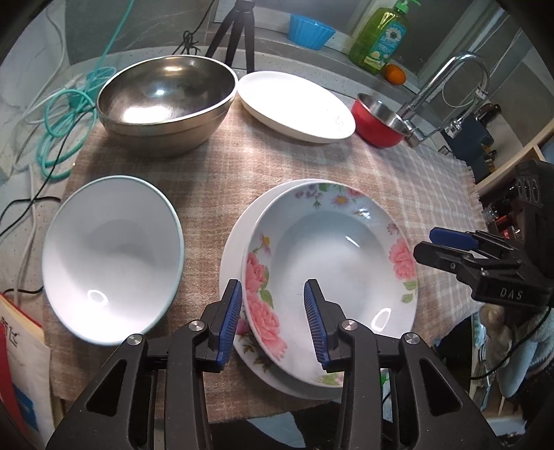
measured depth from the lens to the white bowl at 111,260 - 5.3 inches
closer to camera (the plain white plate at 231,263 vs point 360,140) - the plain white plate at 231,263
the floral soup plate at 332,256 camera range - 7.7 inches
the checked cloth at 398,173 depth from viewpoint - 12.3 inches
